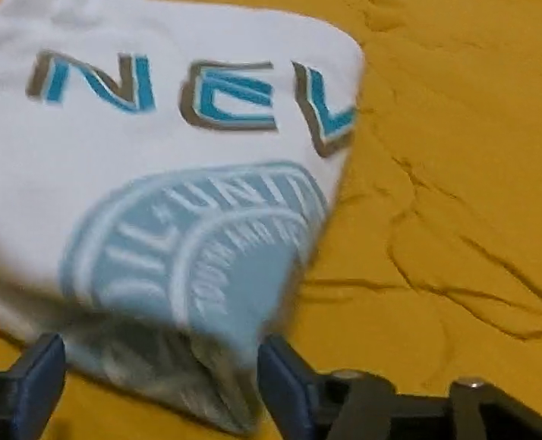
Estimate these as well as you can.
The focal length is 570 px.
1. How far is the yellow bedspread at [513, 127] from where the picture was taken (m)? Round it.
0.41 m
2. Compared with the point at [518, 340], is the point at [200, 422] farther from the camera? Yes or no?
no
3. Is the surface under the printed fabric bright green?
No, it's a mustard yellow.
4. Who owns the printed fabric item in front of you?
I can't tell who owns it from the photo.
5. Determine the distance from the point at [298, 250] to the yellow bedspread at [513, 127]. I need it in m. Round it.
0.26 m
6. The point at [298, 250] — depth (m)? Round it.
0.23 m
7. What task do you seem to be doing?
I seem to be folding or picking up a printed piece of fabric.
